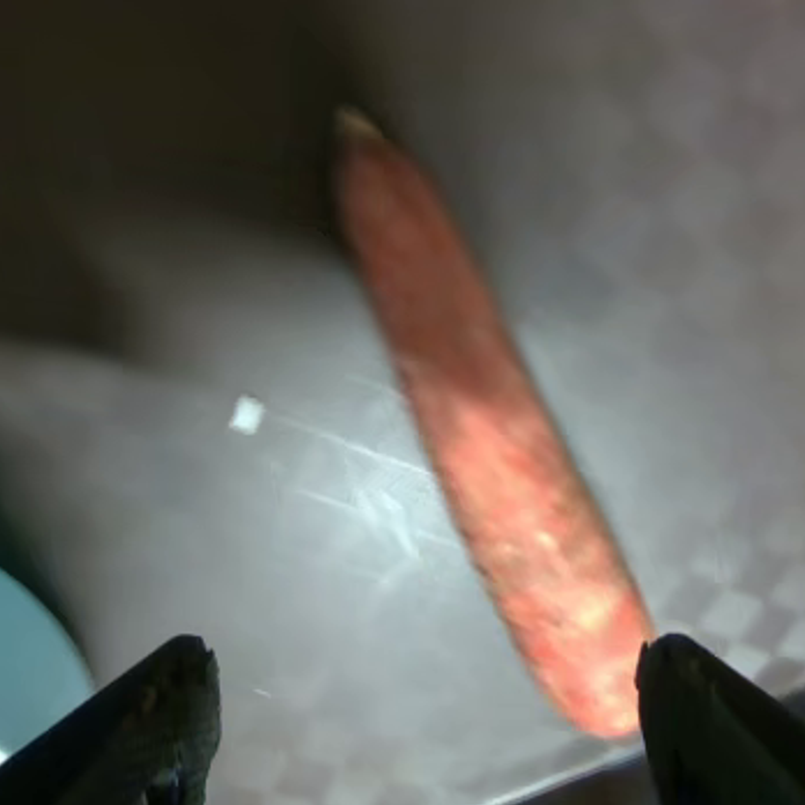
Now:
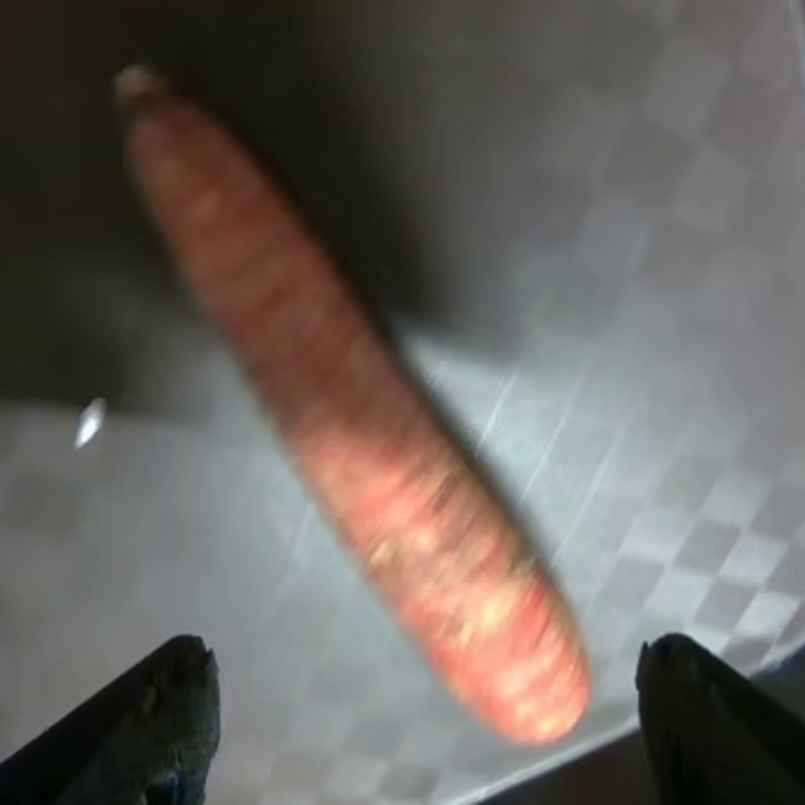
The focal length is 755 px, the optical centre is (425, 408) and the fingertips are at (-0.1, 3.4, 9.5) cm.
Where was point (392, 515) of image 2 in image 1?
[521, 516]
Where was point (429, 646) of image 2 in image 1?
[532, 639]
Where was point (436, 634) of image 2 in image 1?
[541, 628]
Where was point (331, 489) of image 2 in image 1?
[465, 488]
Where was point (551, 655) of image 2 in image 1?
[635, 655]
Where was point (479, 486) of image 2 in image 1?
[588, 499]
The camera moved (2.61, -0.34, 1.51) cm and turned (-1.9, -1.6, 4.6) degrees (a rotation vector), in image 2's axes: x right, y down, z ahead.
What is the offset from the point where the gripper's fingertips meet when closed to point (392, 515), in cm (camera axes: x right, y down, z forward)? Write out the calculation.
Match in image 1: (521, 516)
Lens distortion: small
Without the rotation = (521, 516) rotated by (1.9, 1.6, -4.6) degrees = (549, 482)
Parallax in x = 549 - 392 = 157 px
Pixels from centre = 549 - 425 = 124 px
Depth = (focal length * move right - pixels from centre * move ahead) / parallax = (755 * 2.61 - 124 * 1.51) / 157 = (1970.55 - 187.24) / 157 = 1783.31 / 157 = 11.4 cm
Right of the camera = (x - centre x) * depth / focal length = (392 - 425) * 11.4 / 755 = -0.5 cm
Down from the camera = (y - centre y) * depth / focal length = (515 - 408) * 11.4 / 755 = 1.6 cm
Offset = (right, down, depth) - fingertips = (-0.5, 1.6, 11.4) - (-0.1, 3.4, 9.5) = (-0.4, -1.8, 1.9) cm
Would the fingertips close on that exact spot? no
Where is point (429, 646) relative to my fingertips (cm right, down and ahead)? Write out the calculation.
Match in image 1: (532, 639)
Lens distortion: small
Without the rotation = (532, 639) rotated by (1.9, 1.6, -4.6) degrees = (570, 603)
Parallax in x = 570 - 429 = 141 px
Pixels from centre = 570 - 425 = 145 px
Depth = (focal length * move right - pixels from centre * move ahead) / parallax = (755 * 2.61 - 145 * 1.51) / 141 = (1970.55 - 218.95) / 141 = 1751.6 / 141 = 12.4 cm
Right of the camera = (x - centre x) * depth / focal length = (429 - 425) * 12.4 / 755 = 0.1 cm
Down from the camera = (y - centre y) * depth / focal length = (646 - 408) * 12.4 / 755 = 3.9 cm
Offset = (right, down, depth) - fingertips = (0.1, 3.9, 12.4) - (-0.1, 3.4, 9.5) = (0.2, 0.5, 2.9) cm
Would the fingertips close on that exact spot? no
